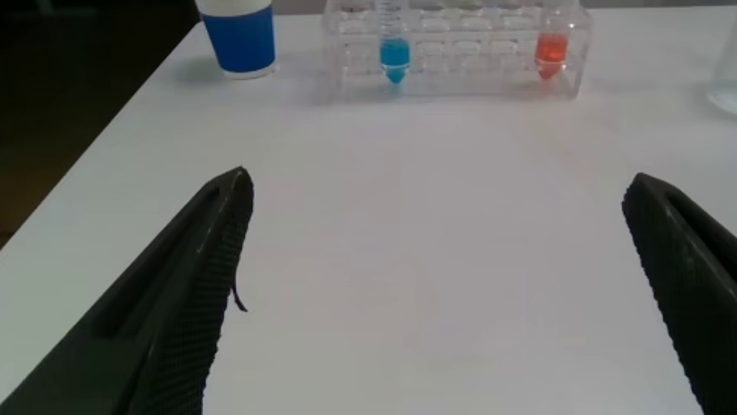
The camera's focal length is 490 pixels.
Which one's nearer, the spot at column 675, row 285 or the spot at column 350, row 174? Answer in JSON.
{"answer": "spot at column 675, row 285"}
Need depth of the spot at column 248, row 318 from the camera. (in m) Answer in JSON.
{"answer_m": 0.283}
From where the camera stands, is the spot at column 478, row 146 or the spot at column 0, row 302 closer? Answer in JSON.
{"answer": "spot at column 0, row 302"}
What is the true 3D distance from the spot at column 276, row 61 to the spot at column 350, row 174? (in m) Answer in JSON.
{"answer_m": 0.217}
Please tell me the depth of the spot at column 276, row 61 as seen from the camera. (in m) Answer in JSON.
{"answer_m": 0.530}
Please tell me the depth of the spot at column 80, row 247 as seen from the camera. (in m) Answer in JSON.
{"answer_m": 0.336}
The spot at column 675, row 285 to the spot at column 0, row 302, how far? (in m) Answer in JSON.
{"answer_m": 0.354}
